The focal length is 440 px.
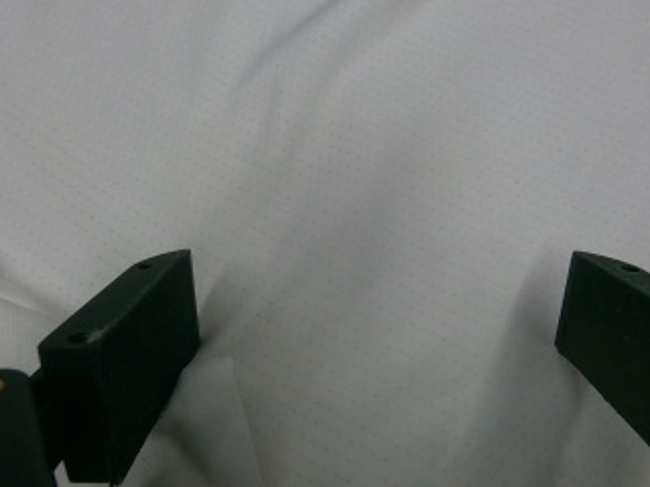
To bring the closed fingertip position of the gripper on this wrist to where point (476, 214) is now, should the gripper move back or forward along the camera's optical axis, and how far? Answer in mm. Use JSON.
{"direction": "forward", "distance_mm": 26}

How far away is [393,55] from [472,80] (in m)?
0.03

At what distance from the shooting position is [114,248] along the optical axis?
141 millimetres

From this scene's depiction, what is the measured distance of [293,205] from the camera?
0.14m

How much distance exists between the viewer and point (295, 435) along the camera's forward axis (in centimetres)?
12.5

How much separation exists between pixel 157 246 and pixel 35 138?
0.06 m

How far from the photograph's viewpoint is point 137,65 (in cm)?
15.5

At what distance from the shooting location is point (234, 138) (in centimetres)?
14.6

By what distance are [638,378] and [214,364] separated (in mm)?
92

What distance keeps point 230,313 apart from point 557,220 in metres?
0.11

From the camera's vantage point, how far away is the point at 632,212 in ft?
0.46

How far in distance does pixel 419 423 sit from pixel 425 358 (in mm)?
18

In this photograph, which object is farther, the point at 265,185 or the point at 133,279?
the point at 265,185

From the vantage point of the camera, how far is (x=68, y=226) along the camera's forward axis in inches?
5.65

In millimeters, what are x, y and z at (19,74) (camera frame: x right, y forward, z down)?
(-107, 157, -60)

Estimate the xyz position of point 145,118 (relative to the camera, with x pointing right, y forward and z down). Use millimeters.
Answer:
(-61, 152, -43)

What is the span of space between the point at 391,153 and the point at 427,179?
0.048 feet

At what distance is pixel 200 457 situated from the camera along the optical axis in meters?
0.10

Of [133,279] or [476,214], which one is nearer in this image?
[133,279]

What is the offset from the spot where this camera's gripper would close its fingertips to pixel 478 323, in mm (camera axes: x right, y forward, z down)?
(33, 17, 16)

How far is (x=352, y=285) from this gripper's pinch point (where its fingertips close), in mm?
22

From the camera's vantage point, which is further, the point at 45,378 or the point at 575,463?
the point at 575,463

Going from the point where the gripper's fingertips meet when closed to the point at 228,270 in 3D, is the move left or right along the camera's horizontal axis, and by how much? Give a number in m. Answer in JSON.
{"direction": "left", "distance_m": 0.043}

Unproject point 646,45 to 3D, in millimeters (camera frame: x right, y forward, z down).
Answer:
(118, 157, -73)

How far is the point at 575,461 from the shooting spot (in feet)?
0.41
